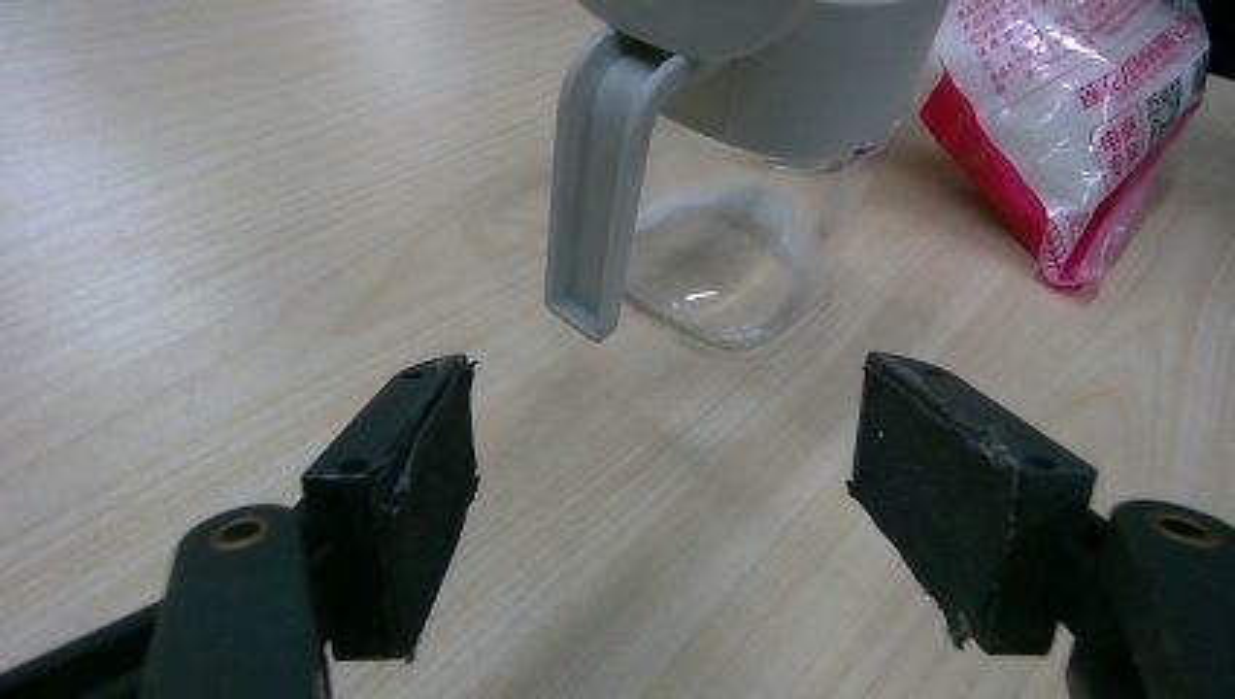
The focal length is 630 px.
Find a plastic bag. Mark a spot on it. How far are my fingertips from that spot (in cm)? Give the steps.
Where the fingertips would meet: at (671, 391), depth ≈ 11.4 cm
Plastic bag: at (1064, 94), depth ≈ 24.2 cm
Forward = object depth − fingertip depth = 24.2 − 11.4 = 12.8 cm
Right of the fingertips ≈ 16.3 cm
Down from the fingertips ≈ -10.6 cm
Distance = √(forward² + right² + down²) = √(12.8² + 16.3² + (-10.6)²) = 23.3 cm
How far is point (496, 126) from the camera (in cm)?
28.3
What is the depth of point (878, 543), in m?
0.156
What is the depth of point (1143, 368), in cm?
20.8
